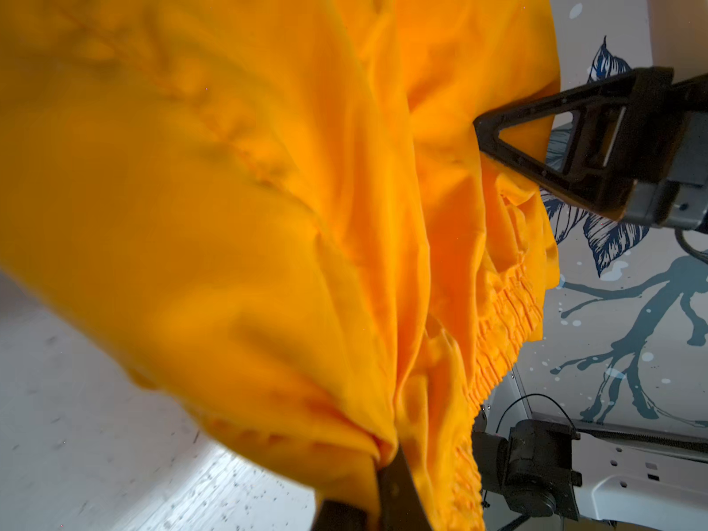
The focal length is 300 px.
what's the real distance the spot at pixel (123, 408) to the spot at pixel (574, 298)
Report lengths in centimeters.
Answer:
65.4 centimeters
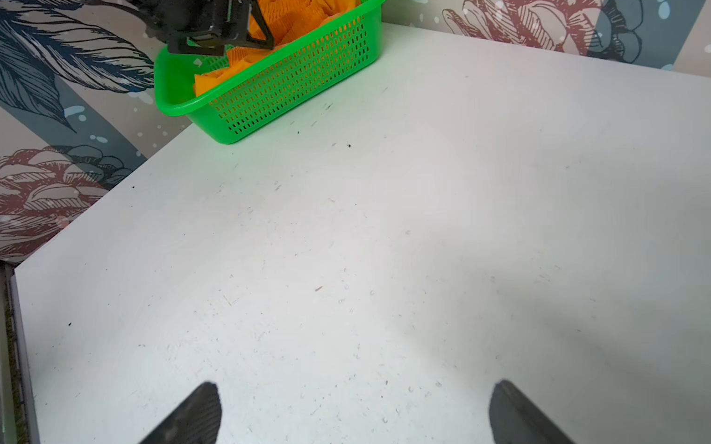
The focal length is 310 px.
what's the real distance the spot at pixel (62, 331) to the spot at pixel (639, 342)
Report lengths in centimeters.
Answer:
59.0 centimeters
